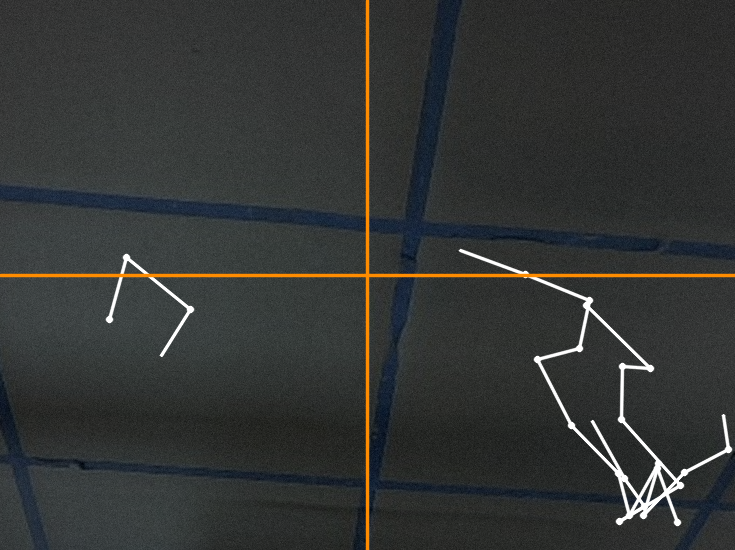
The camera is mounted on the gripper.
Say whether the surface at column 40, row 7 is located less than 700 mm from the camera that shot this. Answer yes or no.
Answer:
Yes
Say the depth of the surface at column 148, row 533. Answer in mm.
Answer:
732 mm
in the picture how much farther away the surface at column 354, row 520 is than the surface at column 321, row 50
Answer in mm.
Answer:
268 mm
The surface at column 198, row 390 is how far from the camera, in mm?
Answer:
616 mm
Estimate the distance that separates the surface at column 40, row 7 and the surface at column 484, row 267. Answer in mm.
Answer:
254 mm
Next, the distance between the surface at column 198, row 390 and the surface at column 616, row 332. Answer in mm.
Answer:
254 mm
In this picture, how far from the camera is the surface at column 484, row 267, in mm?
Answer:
539 mm
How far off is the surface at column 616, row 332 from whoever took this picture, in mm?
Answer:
571 mm
